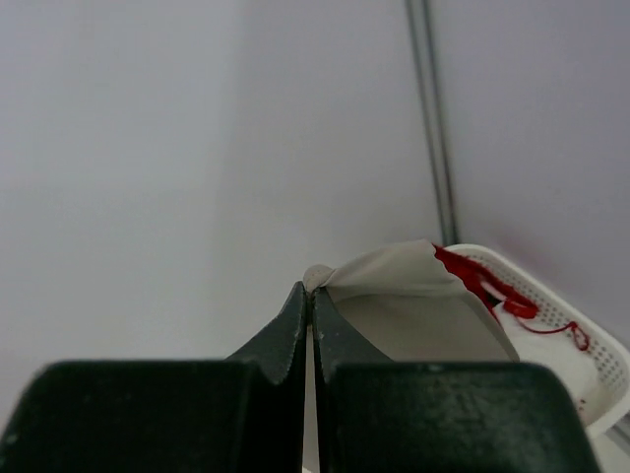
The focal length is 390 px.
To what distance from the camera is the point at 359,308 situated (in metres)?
0.16

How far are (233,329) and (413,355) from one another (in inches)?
21.45

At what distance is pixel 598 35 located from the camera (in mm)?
332

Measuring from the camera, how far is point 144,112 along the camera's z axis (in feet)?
1.49

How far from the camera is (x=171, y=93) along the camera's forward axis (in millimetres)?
455

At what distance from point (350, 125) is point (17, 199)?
43.2 cm

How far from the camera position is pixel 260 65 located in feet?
1.56

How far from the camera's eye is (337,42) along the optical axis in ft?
1.63

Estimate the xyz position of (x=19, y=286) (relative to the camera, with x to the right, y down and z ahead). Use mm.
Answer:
(-377, 63, 488)

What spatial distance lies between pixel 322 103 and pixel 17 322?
506 mm

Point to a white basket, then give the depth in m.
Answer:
(581, 345), 0.532 m

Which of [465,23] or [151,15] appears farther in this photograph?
[465,23]

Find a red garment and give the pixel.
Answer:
[470, 276]

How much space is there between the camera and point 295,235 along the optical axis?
24.21 inches

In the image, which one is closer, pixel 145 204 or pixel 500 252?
pixel 145 204

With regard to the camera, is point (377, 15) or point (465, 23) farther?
point (377, 15)

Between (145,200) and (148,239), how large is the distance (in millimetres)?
58

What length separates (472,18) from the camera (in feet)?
1.45

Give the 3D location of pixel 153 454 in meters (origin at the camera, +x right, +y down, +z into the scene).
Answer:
(-0.013, 0.017, 0.030)
